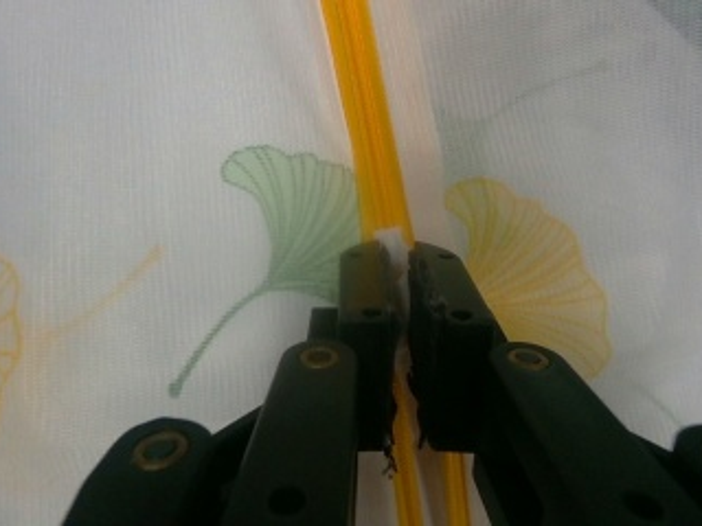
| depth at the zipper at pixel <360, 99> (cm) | 11.7 |
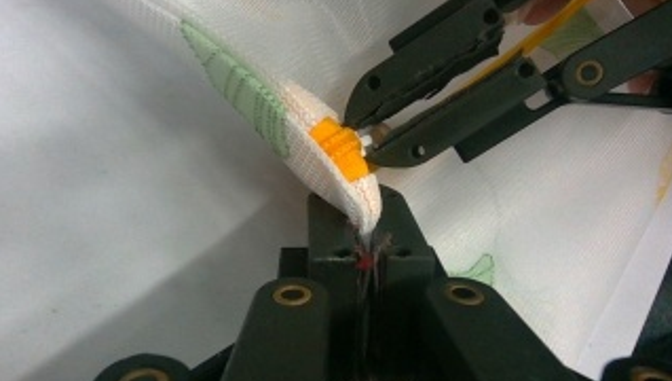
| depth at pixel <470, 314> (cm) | 6.5 |
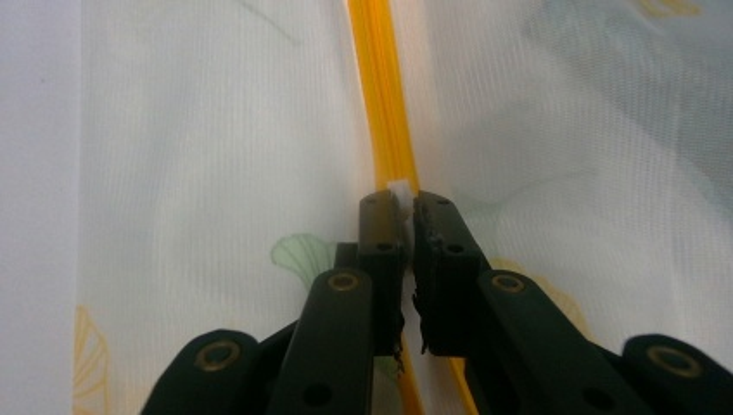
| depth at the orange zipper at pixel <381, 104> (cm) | 10.3 |
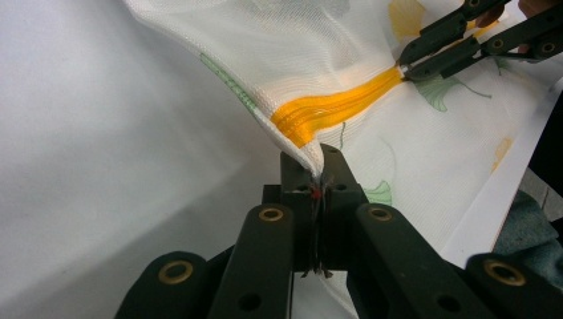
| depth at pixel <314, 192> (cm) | 8.5 |
